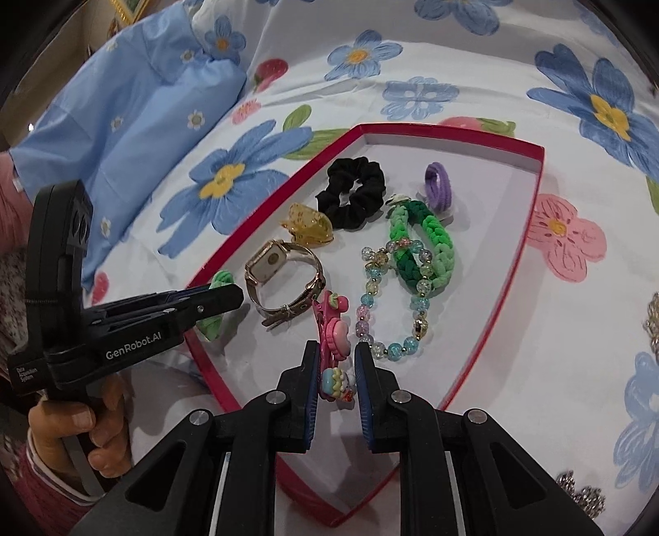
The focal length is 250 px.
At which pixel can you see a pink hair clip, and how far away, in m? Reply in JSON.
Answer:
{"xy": [336, 342], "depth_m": 0.116}

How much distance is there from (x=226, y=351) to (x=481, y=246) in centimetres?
19.7

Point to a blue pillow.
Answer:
(124,124)

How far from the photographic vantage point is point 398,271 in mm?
156

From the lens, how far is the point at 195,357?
154mm

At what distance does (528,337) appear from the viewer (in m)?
0.107

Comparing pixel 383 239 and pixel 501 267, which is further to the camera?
pixel 383 239

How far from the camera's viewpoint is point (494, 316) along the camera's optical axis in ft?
0.315

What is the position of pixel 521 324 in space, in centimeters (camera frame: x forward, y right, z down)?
(11.3, 10.4, 2.3)

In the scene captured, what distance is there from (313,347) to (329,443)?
0.056 m

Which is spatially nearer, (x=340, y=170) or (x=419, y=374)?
(x=419, y=374)

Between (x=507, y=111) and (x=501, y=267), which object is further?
(x=507, y=111)

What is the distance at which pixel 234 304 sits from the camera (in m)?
0.177

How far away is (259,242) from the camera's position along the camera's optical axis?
22.9 centimetres

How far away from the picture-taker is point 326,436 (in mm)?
119

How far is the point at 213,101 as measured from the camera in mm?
437

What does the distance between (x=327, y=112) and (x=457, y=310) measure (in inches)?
13.61

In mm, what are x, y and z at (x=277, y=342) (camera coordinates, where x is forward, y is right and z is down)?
(166, -38, 40)

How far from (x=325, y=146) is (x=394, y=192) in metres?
0.138
